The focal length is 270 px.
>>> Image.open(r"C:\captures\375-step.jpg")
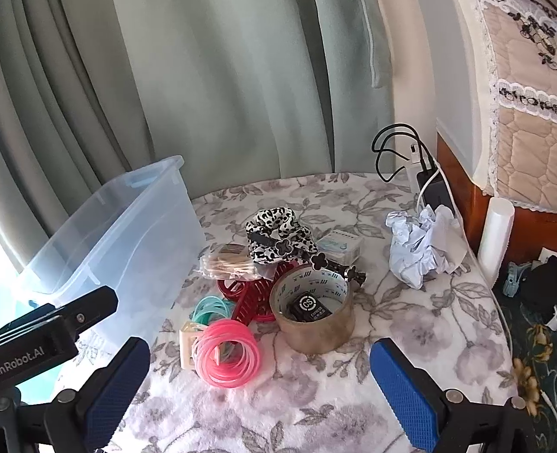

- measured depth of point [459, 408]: 5 cm
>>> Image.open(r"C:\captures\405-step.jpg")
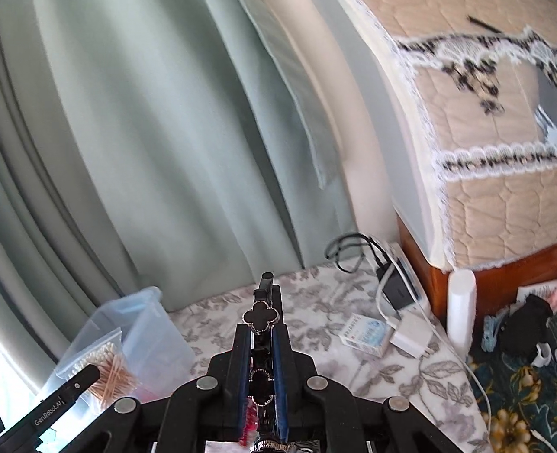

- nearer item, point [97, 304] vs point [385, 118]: point [385, 118]
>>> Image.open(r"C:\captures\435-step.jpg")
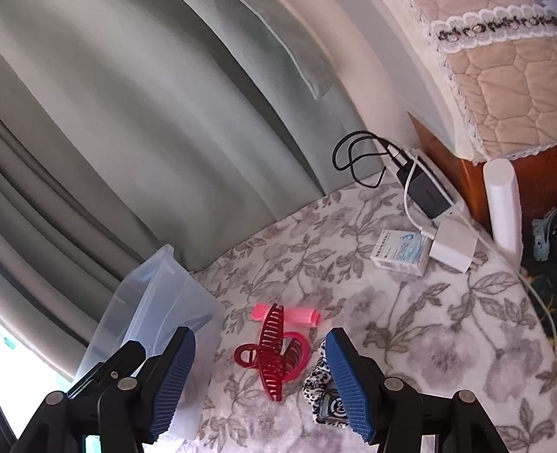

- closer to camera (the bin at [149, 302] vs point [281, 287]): the bin at [149, 302]
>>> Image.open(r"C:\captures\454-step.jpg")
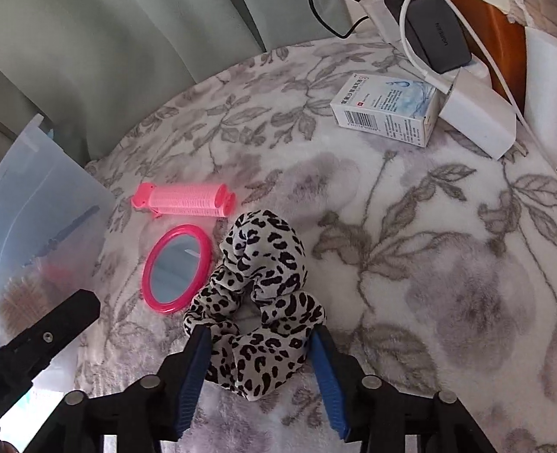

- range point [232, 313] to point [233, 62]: 35 cm
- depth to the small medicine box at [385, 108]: 15 cm
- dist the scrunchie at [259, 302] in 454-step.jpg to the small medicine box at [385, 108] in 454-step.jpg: 14 cm
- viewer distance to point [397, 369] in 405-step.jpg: 29 cm
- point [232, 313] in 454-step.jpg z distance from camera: 14 cm
